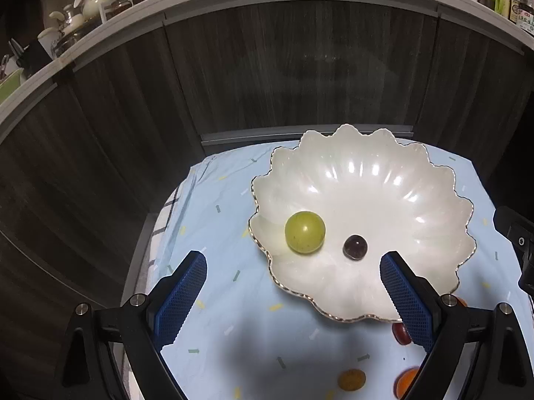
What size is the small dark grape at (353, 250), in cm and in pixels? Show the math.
True span ≈ 3.0 cm
Endpoints: (349, 259), (361, 236)
Span in pixels = √((361 - 349)² + (259 - 236)²) = 26 px
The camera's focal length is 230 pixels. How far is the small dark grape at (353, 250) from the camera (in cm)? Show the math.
Depth = focal length · true span / span in pixels = 230 · 3.0 / 26 = 26.5 cm
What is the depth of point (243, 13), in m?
0.332
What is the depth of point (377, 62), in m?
0.414
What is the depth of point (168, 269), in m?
0.259
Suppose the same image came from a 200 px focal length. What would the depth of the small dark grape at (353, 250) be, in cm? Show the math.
Depth = focal length · true span / span in pixels = 200 · 3.0 / 26 = 23.1 cm
